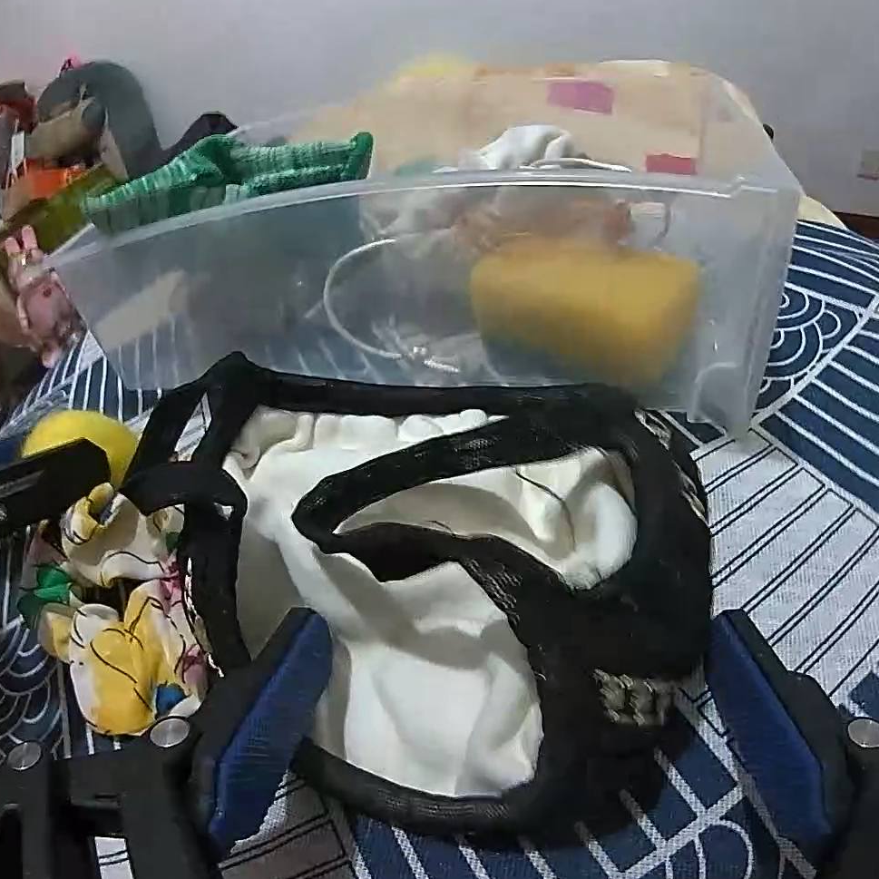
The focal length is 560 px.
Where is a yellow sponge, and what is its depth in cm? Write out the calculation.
Location: (613, 310)
Edges: (470, 286), (690, 327)
Span in pixels = √((690 − 470)² + (327 − 286)²) = 224 px
Physical span ≈ 5.5 cm
Distance = focal length × physical span ÷ span in pixels = 560 × 5.5 ÷ 224 = 13.8 cm
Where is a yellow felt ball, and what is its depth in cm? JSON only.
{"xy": [54, 429], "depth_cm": 12.9}
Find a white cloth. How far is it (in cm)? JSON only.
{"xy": [427, 704], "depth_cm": 9.4}
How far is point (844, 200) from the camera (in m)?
1.347
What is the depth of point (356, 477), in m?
0.106
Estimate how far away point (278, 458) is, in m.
0.119
